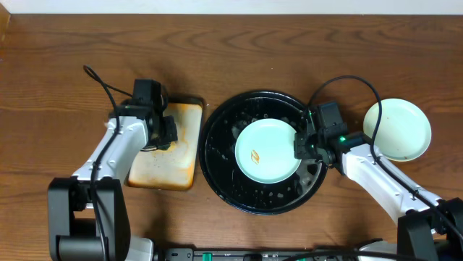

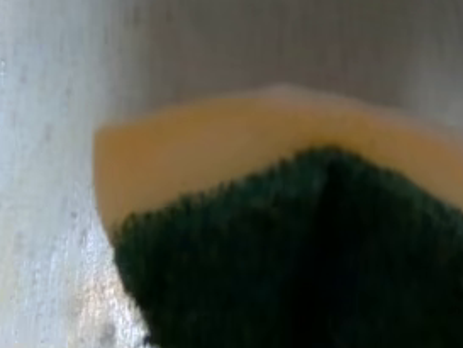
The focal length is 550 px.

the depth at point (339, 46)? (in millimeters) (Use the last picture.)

112 mm

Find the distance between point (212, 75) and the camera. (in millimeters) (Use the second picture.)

115 mm

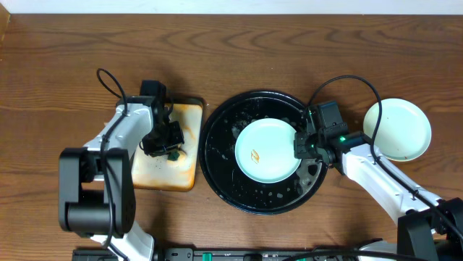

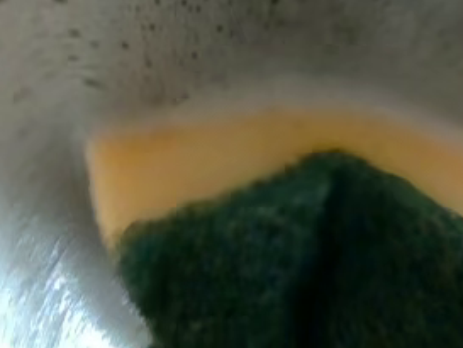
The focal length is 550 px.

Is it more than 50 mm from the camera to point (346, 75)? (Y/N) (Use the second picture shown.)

Y

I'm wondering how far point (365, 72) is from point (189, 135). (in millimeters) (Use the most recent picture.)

26 mm

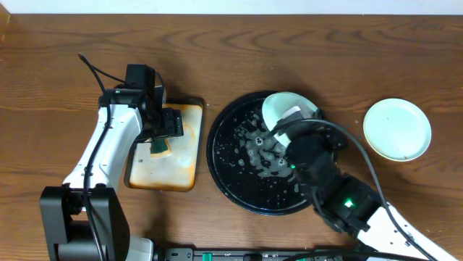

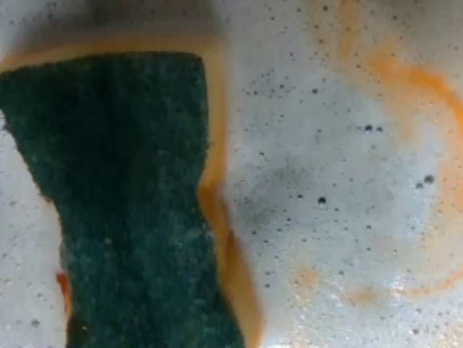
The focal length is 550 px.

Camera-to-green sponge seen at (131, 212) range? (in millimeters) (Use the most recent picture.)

140 mm

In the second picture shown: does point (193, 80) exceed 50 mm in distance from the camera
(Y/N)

Y

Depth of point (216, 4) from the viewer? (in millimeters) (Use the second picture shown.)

112 mm

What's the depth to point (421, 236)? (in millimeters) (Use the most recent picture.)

170 mm

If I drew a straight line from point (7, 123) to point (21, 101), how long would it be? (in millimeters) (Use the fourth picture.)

3 mm

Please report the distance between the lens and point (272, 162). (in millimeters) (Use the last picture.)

163 mm

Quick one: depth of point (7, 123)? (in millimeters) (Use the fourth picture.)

71 mm

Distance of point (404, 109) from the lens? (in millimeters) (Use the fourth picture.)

77 mm

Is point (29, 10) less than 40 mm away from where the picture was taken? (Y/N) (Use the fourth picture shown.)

N

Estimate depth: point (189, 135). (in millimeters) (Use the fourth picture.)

79 mm

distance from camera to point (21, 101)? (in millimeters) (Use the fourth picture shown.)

71 mm

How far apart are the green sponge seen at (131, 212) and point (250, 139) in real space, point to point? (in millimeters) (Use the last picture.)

42 mm

